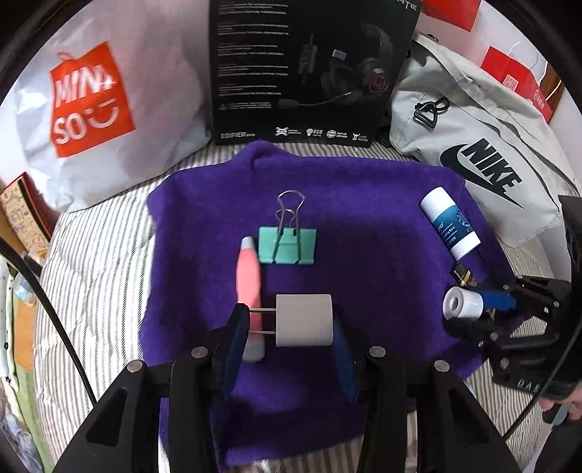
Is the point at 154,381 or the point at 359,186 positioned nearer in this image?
the point at 154,381

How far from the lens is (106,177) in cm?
15.5

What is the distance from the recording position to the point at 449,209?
182 millimetres

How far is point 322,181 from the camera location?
20.0 centimetres

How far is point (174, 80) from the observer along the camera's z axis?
0.134 meters

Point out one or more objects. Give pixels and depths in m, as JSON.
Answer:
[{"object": "white plug adapter", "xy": [303, 320], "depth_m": 0.105}, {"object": "pink pen", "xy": [248, 277], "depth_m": 0.150}, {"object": "purple towel", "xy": [363, 226], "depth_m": 0.197}, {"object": "green binder clip", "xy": [287, 245], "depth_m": 0.164}]

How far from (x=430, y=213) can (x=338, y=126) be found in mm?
152

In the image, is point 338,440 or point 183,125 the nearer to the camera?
point 338,440

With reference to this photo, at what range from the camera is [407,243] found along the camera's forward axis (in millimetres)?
194

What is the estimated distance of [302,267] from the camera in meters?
0.171

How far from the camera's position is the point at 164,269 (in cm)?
12.9

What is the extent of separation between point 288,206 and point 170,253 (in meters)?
0.108

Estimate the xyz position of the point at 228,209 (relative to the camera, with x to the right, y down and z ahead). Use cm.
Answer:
(-5.0, -3.6, 18.1)

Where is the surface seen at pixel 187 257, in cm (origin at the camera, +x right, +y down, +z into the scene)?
(-7.3, 0.4, 15.1)

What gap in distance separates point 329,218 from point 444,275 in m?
0.130

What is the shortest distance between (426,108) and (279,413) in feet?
1.169

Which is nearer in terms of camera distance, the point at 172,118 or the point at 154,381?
the point at 154,381

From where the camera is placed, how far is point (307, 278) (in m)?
0.167
